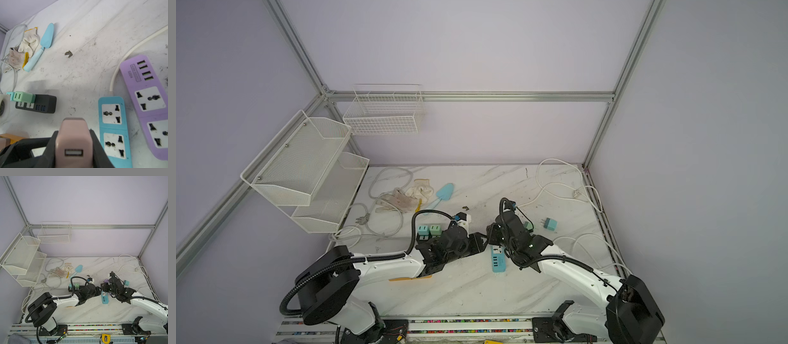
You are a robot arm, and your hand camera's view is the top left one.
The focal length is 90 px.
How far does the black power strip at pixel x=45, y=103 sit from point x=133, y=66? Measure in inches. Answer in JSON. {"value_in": 9.1}
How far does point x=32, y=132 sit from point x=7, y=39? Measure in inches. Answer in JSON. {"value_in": 22.8}
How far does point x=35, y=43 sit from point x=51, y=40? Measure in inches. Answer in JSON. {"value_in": 4.1}
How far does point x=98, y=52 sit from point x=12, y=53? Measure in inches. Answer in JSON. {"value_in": 16.4}
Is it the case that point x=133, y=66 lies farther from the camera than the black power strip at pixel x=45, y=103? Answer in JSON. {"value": false}
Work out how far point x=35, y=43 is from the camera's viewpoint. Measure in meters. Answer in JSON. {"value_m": 0.390}
